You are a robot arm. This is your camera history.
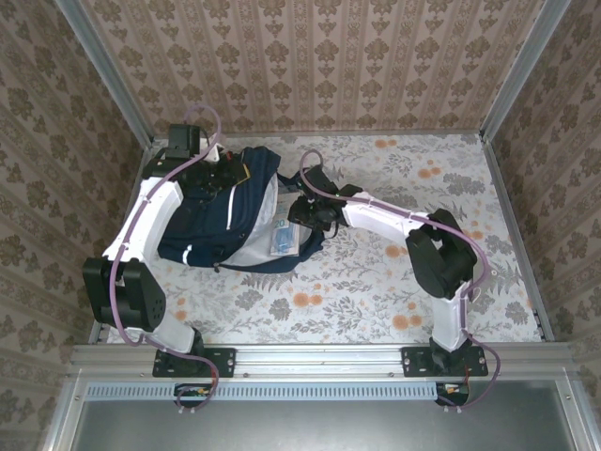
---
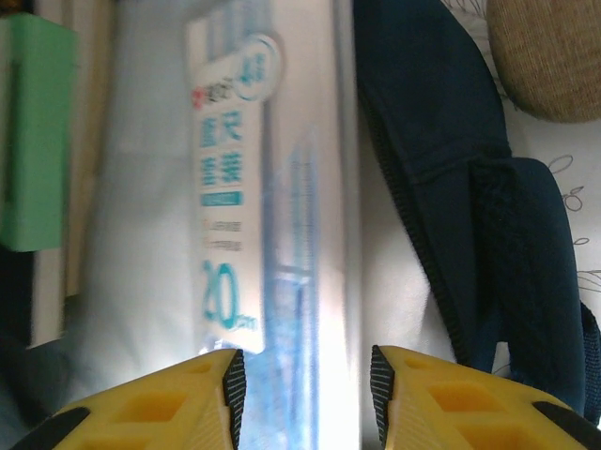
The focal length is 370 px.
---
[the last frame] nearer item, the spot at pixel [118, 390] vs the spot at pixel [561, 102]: The spot at pixel [118, 390].
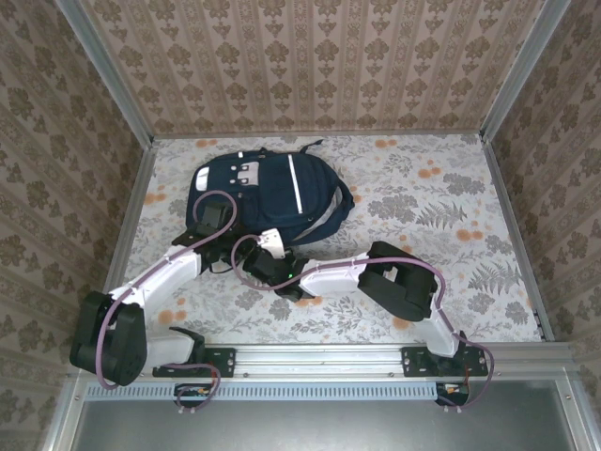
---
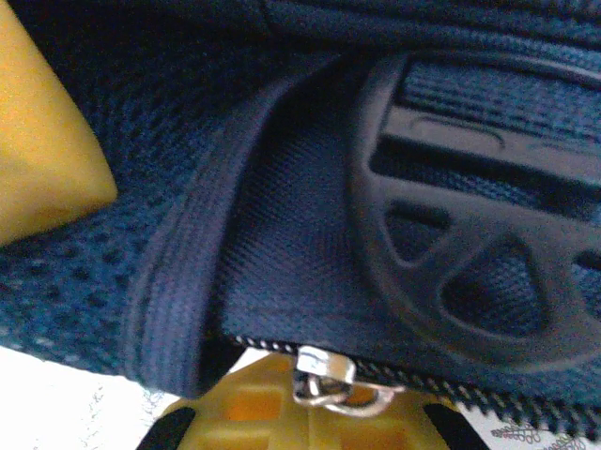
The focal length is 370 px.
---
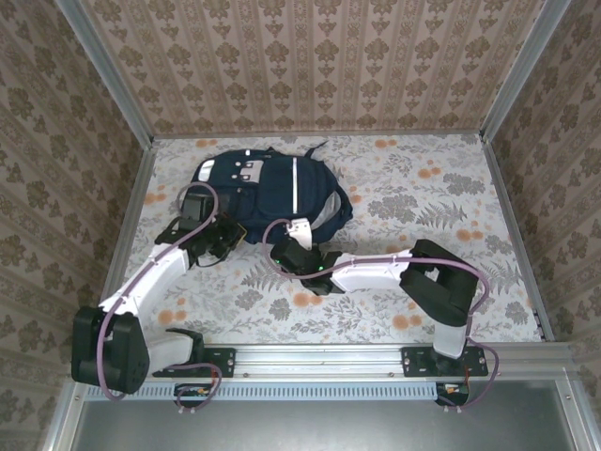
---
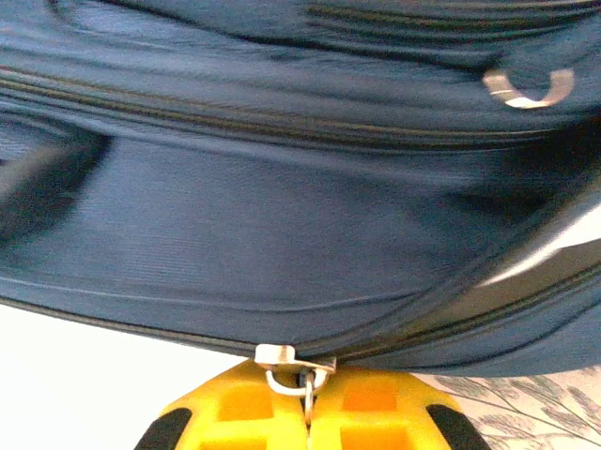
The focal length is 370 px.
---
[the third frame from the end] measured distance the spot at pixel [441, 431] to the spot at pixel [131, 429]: 9.6cm.
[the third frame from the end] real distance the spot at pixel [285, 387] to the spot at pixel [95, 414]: 7.8cm.
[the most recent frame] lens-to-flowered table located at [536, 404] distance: 13.5cm.
